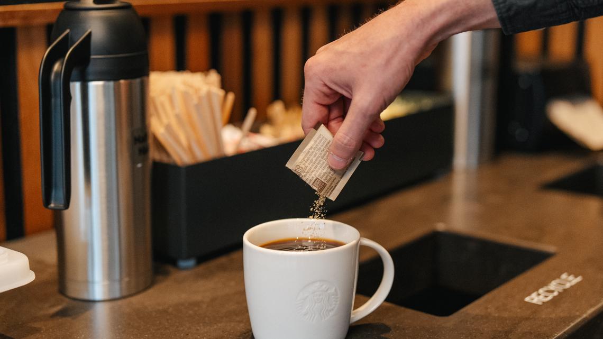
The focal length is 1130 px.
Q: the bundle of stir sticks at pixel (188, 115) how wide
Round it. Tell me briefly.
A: Around 8 centimeters across.
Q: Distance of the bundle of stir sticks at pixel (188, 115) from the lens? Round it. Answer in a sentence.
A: That's 120 centimeters.
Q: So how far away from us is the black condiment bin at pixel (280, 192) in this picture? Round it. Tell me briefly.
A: About 125 centimeters from the camera.
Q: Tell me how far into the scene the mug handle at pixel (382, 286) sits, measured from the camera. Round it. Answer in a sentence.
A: It's 104 centimeters away.
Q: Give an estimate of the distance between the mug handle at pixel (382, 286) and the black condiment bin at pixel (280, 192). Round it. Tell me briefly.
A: Roughly 25 centimeters.
